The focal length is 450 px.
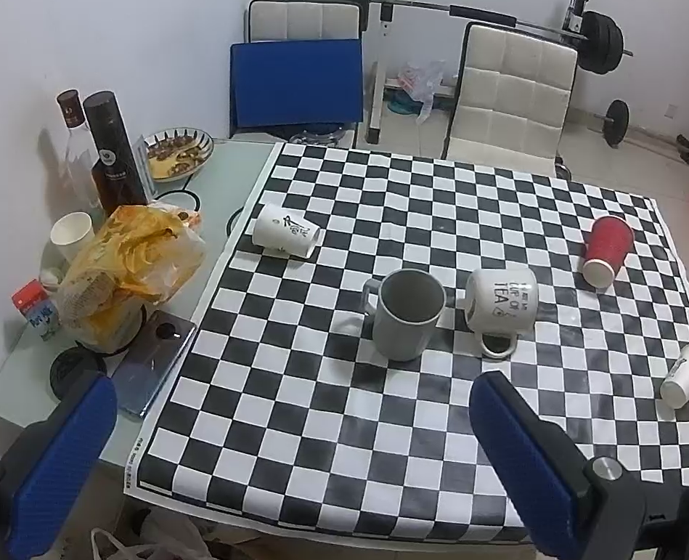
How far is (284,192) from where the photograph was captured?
0.808 m

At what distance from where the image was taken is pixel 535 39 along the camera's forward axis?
1217 millimetres

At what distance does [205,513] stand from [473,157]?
134.1 centimetres

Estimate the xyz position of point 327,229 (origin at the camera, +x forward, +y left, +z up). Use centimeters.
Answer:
(75.4, 2.8, 8.6)

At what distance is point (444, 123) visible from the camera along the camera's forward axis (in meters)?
2.381

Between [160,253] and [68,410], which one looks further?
[160,253]

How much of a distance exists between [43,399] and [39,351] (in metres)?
0.085

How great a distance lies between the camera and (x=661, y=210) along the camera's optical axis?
2.049 m

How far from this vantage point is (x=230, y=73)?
1.345 metres

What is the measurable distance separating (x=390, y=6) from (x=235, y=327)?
1952 millimetres

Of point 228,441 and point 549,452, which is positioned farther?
point 228,441

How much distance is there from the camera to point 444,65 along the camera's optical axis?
2.331 m

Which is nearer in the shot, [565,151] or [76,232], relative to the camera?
[76,232]

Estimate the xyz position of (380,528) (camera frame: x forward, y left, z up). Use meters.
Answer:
(0.469, -0.049, -0.293)

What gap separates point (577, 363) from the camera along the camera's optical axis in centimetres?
60.9

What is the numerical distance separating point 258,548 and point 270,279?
761mm

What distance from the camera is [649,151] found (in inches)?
96.69

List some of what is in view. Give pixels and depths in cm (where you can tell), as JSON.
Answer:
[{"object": "red paper cup", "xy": [607, 250], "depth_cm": 66.9}, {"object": "bowl", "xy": [178, 152], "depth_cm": 85.7}, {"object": "checkered table", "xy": [360, 443], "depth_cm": 52.6}, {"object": "phone", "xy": [153, 363], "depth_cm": 56.7}, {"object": "yellow snack bag", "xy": [135, 269], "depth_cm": 47.8}, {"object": "grey mug", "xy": [407, 316]}]
